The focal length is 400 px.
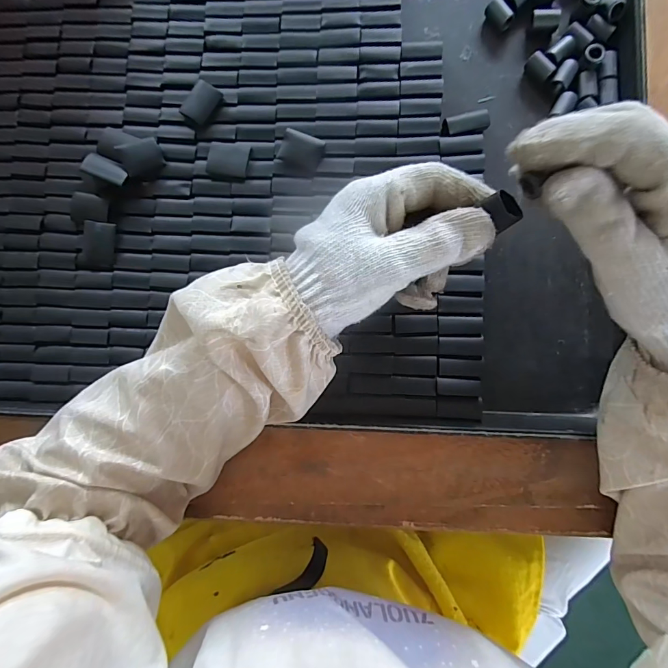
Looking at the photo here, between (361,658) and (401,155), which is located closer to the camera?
(361,658)

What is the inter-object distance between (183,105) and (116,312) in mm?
174

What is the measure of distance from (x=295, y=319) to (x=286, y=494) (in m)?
0.164

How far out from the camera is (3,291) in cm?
31.9

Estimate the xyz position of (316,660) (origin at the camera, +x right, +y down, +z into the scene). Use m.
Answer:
(-0.009, 0.168, 0.204)

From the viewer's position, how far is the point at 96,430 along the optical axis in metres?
0.241

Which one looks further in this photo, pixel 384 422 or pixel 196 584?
pixel 196 584

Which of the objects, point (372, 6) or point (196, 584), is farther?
point (196, 584)

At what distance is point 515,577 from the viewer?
407mm

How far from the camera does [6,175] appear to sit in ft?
1.069

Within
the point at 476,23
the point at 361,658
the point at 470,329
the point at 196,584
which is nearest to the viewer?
the point at 361,658

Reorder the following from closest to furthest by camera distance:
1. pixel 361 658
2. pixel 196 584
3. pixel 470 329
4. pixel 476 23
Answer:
pixel 361 658
pixel 470 329
pixel 476 23
pixel 196 584

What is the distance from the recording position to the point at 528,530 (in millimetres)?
301

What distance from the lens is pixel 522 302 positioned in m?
0.296

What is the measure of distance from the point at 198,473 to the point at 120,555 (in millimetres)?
62

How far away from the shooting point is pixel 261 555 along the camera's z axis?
41.1 cm

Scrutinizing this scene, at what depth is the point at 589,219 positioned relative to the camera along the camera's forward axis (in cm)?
18.0

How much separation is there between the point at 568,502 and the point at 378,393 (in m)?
0.157

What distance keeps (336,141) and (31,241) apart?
257 millimetres

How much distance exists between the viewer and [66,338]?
0.312 m

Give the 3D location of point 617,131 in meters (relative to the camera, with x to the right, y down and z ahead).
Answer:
(0.116, -0.083, 0.162)

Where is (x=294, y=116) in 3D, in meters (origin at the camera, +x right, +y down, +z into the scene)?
(-0.031, -0.170, 0.309)

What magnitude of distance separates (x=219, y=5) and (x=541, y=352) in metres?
0.378
